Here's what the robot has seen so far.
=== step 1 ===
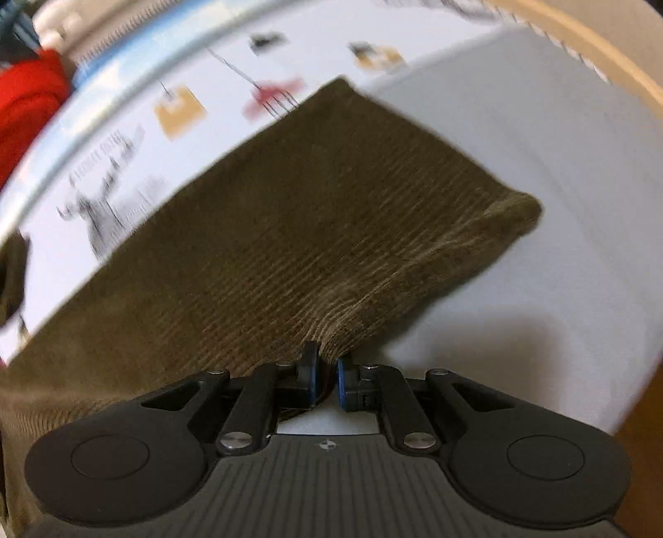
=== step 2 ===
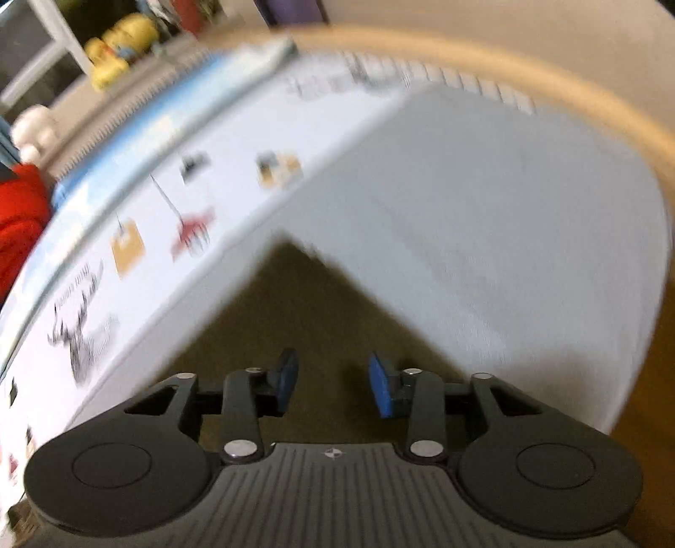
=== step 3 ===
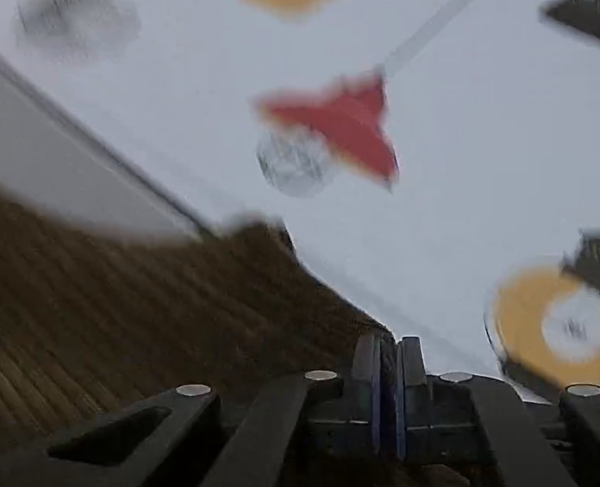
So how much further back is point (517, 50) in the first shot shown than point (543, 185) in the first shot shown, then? 2.5 inches, approximately.
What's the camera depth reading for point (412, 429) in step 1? Its depth is about 2.5 inches.
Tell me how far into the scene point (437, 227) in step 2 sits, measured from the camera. The depth is 10.2 inches.
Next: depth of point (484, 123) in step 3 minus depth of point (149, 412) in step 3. Approximately 5.8 inches.
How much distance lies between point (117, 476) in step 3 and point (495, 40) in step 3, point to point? Roughly 10.3 inches in a straight line.
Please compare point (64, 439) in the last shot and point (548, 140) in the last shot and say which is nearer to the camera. Point (64, 439) in the last shot is the nearer one.
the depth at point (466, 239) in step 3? 8.4 inches.
